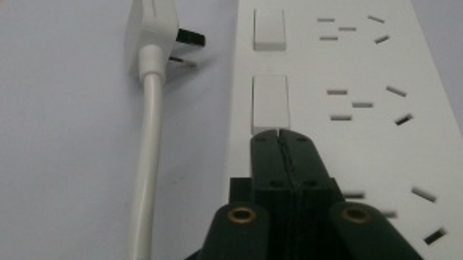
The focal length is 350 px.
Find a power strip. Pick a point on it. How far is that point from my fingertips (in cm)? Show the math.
Where the fingertips would meet: at (270, 164), depth ≈ 11.4 cm
Power strip: at (338, 81), depth ≈ 13.9 cm
Forward = object depth − fingertip depth = 13.9 − 11.4 = 2.5 cm
Right of the fingertips ≈ 3.0 cm
Down from the fingertips ≈ -3.2 cm
Total distance = √(forward² + right² + down²) = √(2.5² + 3.0² + (-3.2)²) = 5.0 cm
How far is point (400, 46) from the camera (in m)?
0.149
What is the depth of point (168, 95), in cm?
17.0
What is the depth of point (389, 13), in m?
0.161
